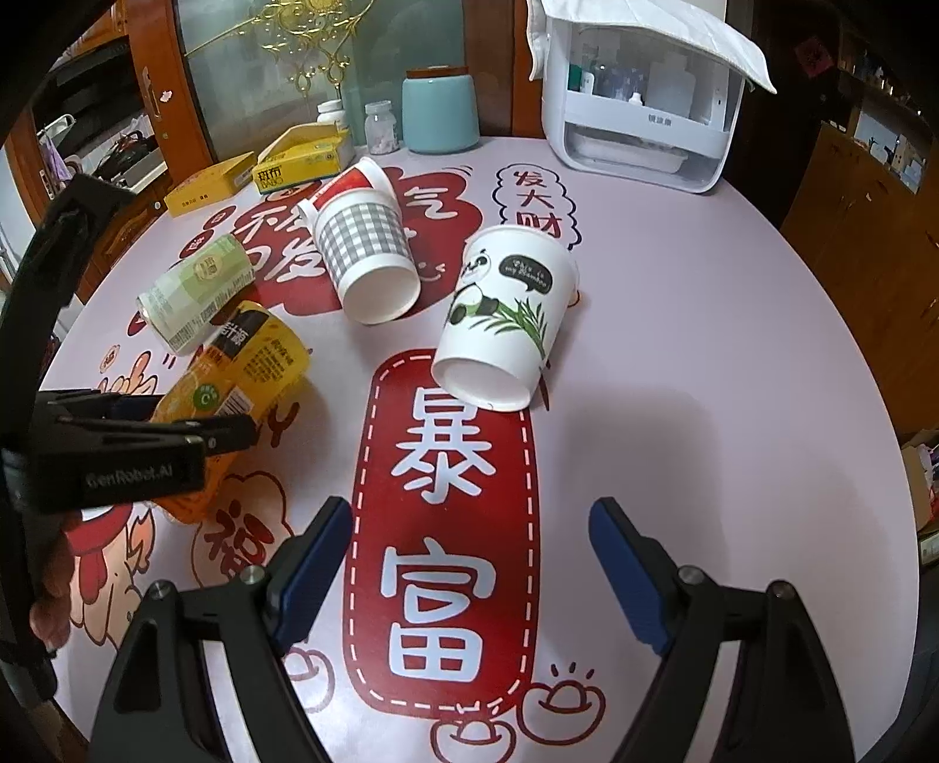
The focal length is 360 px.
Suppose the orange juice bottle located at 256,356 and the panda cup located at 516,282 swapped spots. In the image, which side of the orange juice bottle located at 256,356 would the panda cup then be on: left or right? Left
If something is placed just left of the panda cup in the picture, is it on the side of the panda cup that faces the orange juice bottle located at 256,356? Yes
